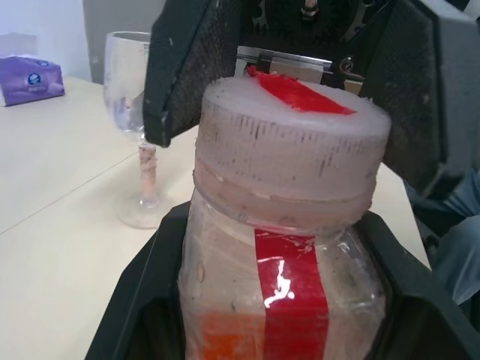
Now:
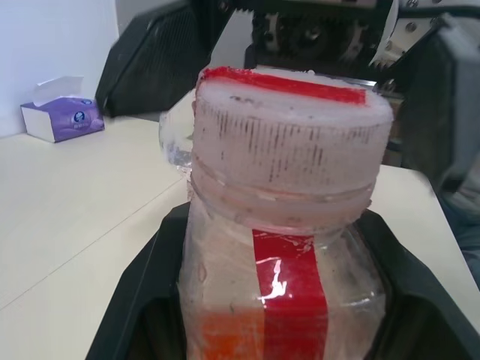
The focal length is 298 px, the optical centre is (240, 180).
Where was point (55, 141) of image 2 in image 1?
[6, 105]
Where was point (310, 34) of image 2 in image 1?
moved
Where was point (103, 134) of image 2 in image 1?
[62, 100]
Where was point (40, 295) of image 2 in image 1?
out of view
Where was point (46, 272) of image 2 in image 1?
out of view
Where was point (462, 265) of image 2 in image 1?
[416, 239]
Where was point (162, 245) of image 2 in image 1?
on the gripper
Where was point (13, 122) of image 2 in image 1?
out of view
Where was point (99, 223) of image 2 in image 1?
[47, 192]
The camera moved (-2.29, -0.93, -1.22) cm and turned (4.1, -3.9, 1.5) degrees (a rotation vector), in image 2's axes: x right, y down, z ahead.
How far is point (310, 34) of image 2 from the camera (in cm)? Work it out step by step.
In image 1: it moved, so can't triangulate
Depth: about 11.5 cm
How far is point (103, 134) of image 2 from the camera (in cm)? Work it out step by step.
In image 1: (62, 100)
Lens distortion: small
Without the rotation = (62, 100) rotated by (-4.1, 3.9, -1.5) degrees = (89, 129)
Disparity in x = 89 - 103 = -14 px
Pixels from centre = 89 - 240 = -151 px
Depth = (focal length * move right - pixels from centre * move ahead) / disparity = (298 * (-2.29) - (-151) * (-1.22)) / (-14) = (-682.42 - 184.22) / (-14) = -866.64 / (-14) = 61.9 cm
